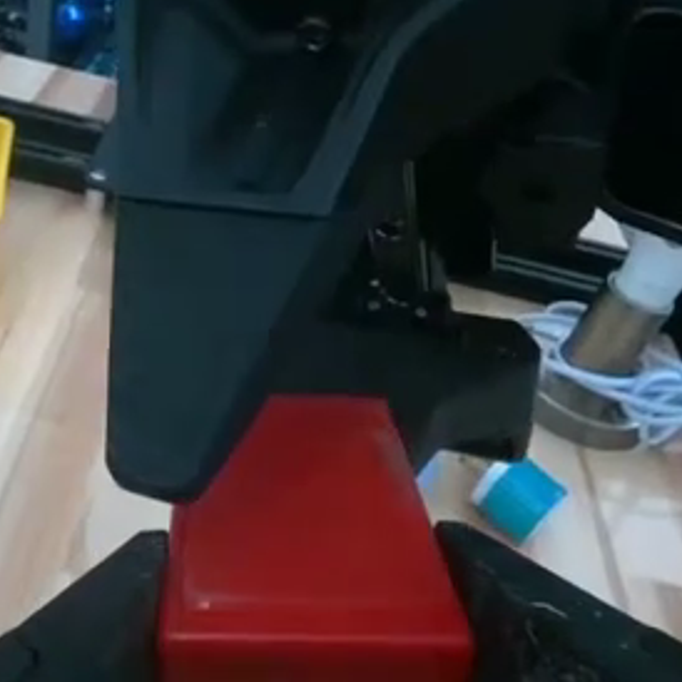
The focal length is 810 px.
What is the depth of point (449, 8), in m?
0.092
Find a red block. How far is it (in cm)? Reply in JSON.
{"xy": [309, 571], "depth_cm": 9.6}
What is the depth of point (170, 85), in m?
0.104
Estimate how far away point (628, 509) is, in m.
0.434
